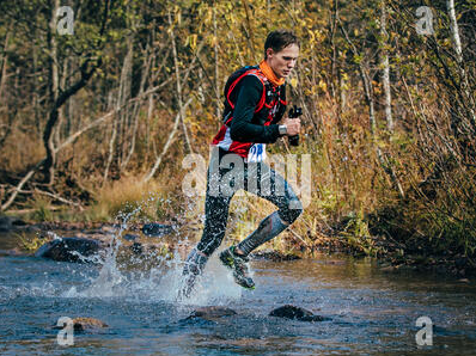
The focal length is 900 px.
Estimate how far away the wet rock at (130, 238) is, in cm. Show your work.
Opposite edges: (123, 237), (139, 239)
Real size ≈ 23.0 cm
Size in pixels = √((139 - 123)² + (239 - 237)²) = 16 px
Distance = focal length · real size / size in pixels = 900 · 23.0 / 16 = 1293.8 cm
